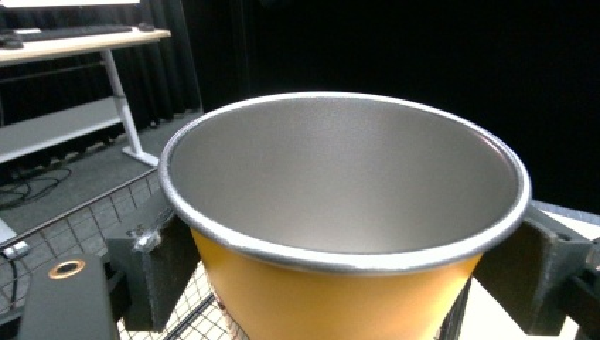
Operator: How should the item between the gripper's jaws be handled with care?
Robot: Keep it upright and grip its sides firmly but gently, so that it neither slips nor dents.
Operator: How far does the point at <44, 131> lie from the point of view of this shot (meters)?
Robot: It's 1.54 metres away.
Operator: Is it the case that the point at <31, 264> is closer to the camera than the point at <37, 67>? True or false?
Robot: true
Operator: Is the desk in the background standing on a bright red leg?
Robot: No, the leg is white.
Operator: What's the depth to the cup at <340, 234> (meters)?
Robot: Close to 0.12 metres.
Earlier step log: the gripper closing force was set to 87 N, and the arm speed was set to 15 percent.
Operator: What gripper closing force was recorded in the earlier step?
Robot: 87 N
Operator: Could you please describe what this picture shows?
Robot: A gripper holds a metal cup with a yellow-orange exterior above a wire mesh basket, with a desk and dark curtains in the background.
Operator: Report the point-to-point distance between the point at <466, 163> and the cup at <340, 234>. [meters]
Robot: Looks like 0.06 metres.
